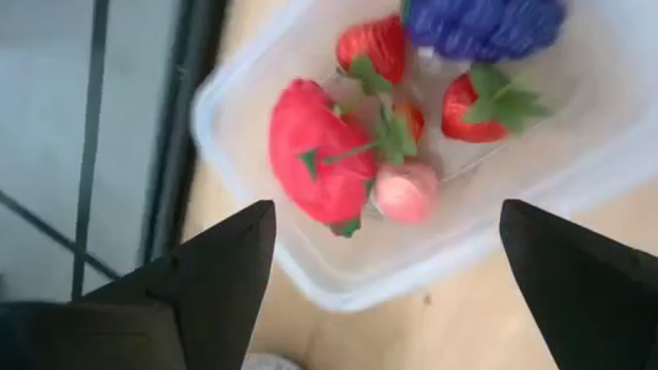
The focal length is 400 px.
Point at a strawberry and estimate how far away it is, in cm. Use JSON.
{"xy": [490, 109], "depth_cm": 15.5}
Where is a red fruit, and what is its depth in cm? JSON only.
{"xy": [374, 38], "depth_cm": 16.9}
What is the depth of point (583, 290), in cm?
7.4
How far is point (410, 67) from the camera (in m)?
0.186
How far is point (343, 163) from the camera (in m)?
0.174
